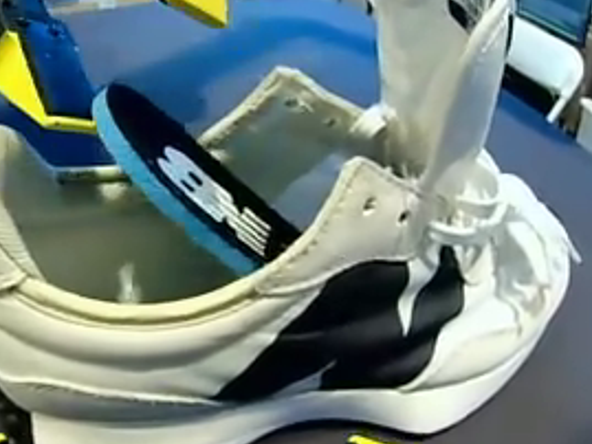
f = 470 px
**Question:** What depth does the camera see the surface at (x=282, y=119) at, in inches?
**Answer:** 6.5 inches.

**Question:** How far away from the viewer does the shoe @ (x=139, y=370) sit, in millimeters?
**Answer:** 115 millimeters.

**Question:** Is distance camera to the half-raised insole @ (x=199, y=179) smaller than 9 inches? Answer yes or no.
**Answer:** Yes.

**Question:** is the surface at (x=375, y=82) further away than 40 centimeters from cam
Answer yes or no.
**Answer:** Yes.

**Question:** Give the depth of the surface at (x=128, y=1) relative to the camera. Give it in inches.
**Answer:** 78.3 inches.

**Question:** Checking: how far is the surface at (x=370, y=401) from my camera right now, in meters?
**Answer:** 0.165 meters.

